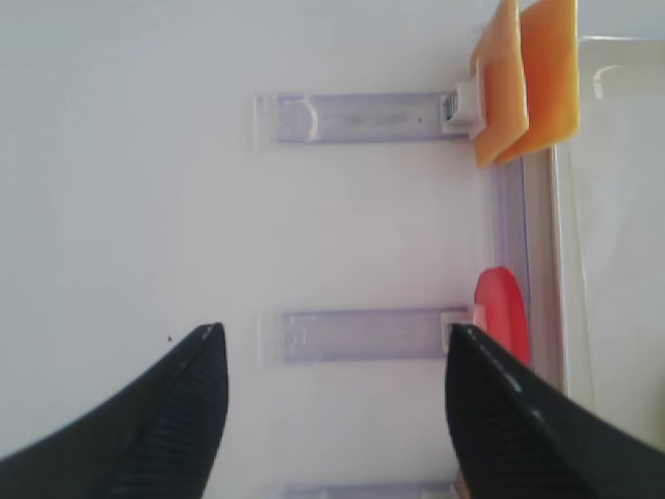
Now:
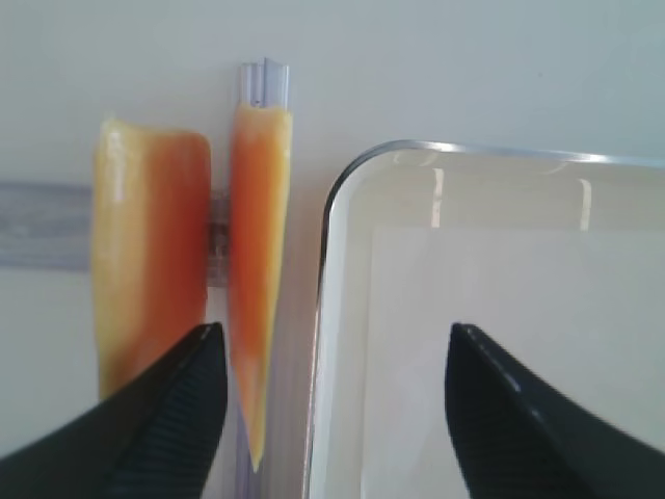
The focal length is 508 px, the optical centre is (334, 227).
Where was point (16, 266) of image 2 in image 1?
[361, 141]
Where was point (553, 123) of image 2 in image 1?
[649, 32]
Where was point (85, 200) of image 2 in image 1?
[400, 99]
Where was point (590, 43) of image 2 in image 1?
out of view
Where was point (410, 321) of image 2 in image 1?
[592, 153]
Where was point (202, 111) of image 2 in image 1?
[461, 45]
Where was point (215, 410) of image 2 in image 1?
on the gripper
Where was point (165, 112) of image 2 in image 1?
[442, 48]
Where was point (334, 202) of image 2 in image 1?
hidden
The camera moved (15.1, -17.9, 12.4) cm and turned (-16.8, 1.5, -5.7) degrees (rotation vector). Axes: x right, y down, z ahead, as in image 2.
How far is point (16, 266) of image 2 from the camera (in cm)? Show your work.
Match in image 1: (361, 141)
Lens distortion: small
Corrected for the turn = (361, 141) rotated by (16.8, -1.5, 5.7) degrees = (367, -22)
Shift in x = 367 - 16 = 351 px
Pixels from centre = 367 - 334 = 33 px
Depth = (focal length × move right - pixels from centre × move ahead) / shift = (508 × 15.1 - 33 × 12.4) / 351 = (7670.8 - 409.2) / 351 = 7261.6 / 351 = 20.7 cm
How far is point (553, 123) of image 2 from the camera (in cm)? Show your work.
Match in image 1: (649, 32)
Lens distortion: small
Corrected for the turn = (649, 32) rotated by (16.8, -1.5, 5.7) degrees = (710, -121)
Shift in y = -121 - 123 = -244 px
Pixels from centre = -121 - 227 = -348 px
Depth = (focal length × move down - pixels from centre × move ahead) / shift = (508 × (-17.9) - (-348) × 12.4) / (-244) = (-9093.2 - (-4315.2)) / (-244) = -4778 / (-244) = 19.6 cm
